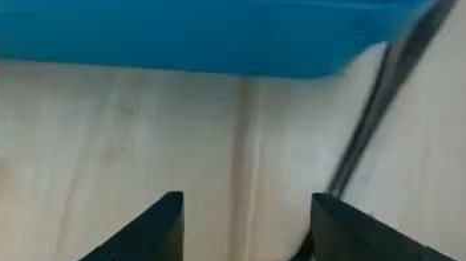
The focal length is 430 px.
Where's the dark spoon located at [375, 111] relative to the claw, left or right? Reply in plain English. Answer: The side of the gripper that the dark spoon located at [375, 111] is on is the right.
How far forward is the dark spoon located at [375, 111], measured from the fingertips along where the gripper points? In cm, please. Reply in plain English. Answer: The remaining forward travel before the fingers are even with the dark spoon located at [375, 111] is 4.0 cm.
